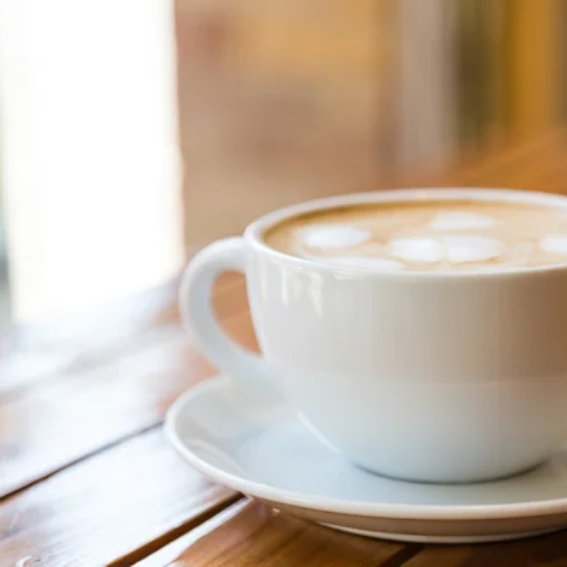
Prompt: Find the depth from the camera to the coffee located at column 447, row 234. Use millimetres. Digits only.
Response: 494

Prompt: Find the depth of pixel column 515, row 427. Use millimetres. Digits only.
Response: 455

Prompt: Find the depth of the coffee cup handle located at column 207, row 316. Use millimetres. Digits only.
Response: 509

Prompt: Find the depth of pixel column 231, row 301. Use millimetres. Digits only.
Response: 664

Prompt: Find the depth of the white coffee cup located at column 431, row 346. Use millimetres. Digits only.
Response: 441

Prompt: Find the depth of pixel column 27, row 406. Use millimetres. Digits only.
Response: 548

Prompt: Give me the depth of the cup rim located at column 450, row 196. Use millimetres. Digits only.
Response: 532

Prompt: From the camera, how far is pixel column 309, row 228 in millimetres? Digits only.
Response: 505

